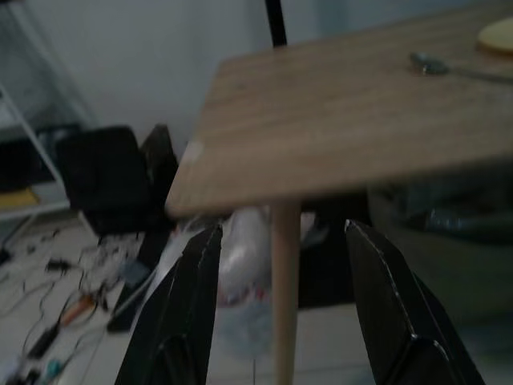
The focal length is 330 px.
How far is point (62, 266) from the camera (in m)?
1.306
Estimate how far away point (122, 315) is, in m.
1.053
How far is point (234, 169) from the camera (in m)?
0.380
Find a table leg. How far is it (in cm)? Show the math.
Pixel: (284, 289)
Opposite edges: (272, 293), (297, 293)
Span in pixels = 297 - 272 = 25 px
Actual span ≈ 4.2 cm
Depth = focal length * actual span / span in pixels = 330 * 4.2 / 25 = 55.4 cm
